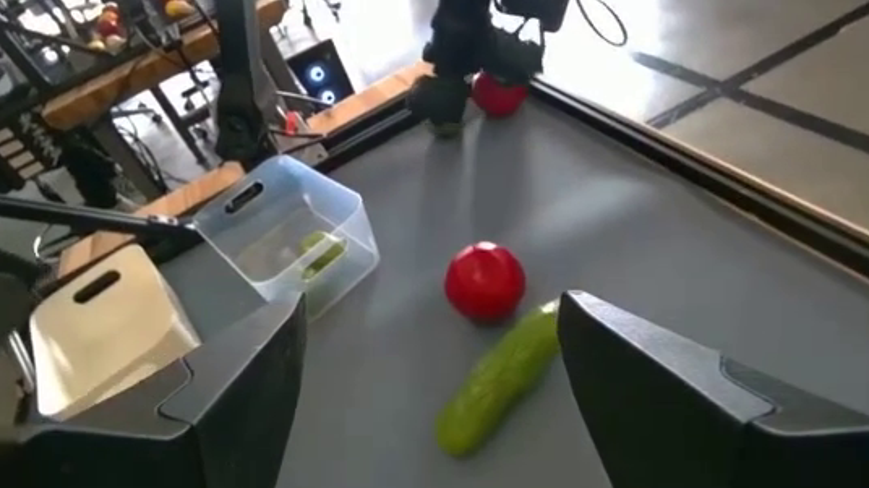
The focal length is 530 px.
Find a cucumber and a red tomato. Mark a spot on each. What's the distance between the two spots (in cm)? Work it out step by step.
Cucumber: pixel (505, 376), depth ~ 39.4 cm
Red tomato: pixel (483, 274), depth ~ 44.7 cm
Offset across the image ~ 7.3 cm
Depth offset = 44.7 - 39.4 = 5.3 cm
Total distance = sqrt(offset across the image**2 + depth offset**2) = sqrt(7.3**2 + 5.3**2) = 9.0 cm
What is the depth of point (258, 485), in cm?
8.0
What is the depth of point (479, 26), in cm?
55.6
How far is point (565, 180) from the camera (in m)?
0.587
